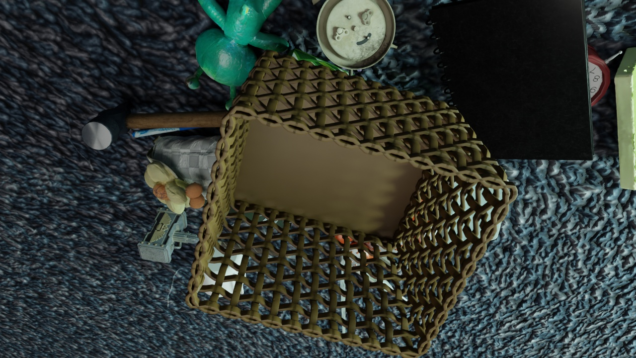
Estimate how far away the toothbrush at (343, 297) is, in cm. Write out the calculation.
Edges: (341, 260), (344, 333)
Physical size parallel to the image plane ≈ 12.9 cm
Apparent size = √((344 - 341)² + (333 - 260)²) = 73 px
Focal length ≈ 460 px
Distance from the camera = focal length · physical size / apparent size = 460 · 12.9 / 73 = 81.3 cm
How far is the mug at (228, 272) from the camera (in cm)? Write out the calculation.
Edges: (214, 247), (242, 294)
Physical size parallel to the image plane ≈ 10.4 cm
Apparent size = √((242 - 214)² + (294 - 247)²) = 55 px
Distance from the camera = focal length · physical size / apparent size = 460 · 10.4 / 55 = 87.0 cm
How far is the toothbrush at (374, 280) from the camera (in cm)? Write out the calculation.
Edges: (341, 298), (407, 299)
Physical size parallel to the image plane ≈ 13.3 cm
Apparent size = √((407 - 341)² + (299 - 298)²) = 66 px
Distance from the camera = focal length · physical size / apparent size = 460 · 13.3 / 66 = 92.7 cm
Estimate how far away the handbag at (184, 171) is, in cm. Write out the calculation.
Edges: (177, 136), (177, 214)
Physical size parallel to the image plane ≈ 12.0 cm
Apparent size = 214 - 136 = 78 px
Distance from the camera = focal length · physical size / apparent size = 460 · 12.0 / 78 = 70.8 cm
